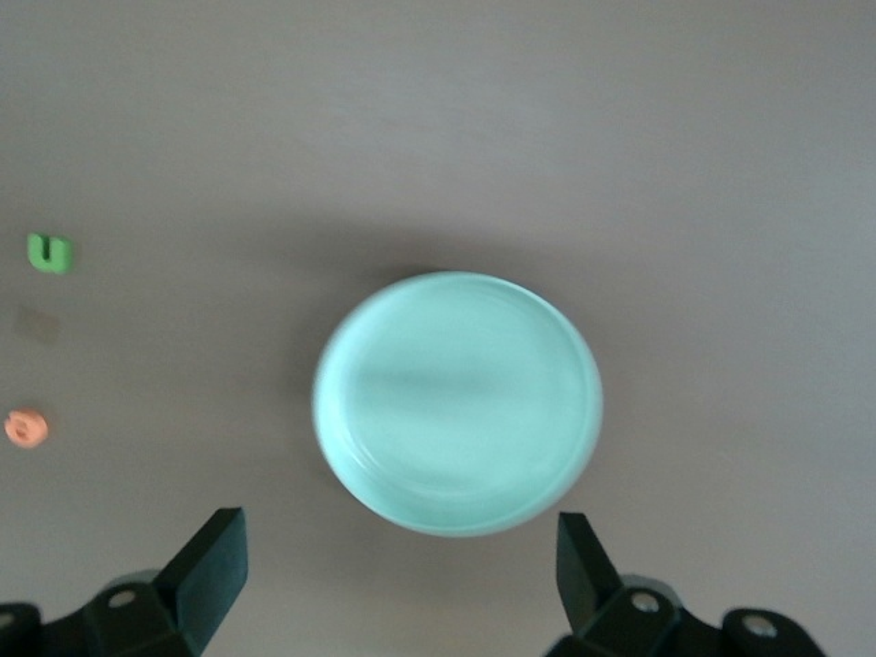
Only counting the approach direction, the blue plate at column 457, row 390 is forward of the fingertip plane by 0.227 m.
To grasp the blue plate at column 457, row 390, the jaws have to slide right.
